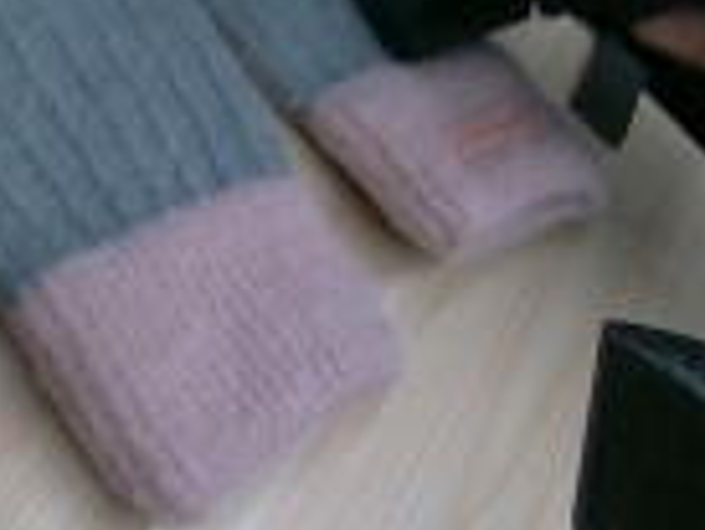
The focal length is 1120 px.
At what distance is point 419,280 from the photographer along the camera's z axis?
282 millimetres

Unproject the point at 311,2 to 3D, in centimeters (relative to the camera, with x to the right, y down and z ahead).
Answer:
(-1.1, -6.6, 28.5)

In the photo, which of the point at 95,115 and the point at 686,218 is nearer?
the point at 95,115

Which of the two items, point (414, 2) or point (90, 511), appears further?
point (414, 2)

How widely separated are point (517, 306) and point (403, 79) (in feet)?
0.215

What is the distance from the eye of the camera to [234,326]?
217mm

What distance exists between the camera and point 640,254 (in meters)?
0.347

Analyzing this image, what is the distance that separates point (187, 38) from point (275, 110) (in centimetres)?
3.0

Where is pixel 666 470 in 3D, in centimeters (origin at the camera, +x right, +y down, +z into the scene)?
(2.4, 1.6, 9.3)

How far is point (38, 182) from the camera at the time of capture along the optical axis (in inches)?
8.21

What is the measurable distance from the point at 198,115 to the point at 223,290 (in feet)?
0.149

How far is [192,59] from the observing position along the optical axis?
252mm

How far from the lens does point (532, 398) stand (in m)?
0.288

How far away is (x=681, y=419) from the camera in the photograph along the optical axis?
9.2cm

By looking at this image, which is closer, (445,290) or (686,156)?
(445,290)

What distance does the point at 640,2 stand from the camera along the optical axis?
0.255 metres

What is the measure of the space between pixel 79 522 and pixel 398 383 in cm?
9.1

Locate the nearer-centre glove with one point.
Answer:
(59,162)
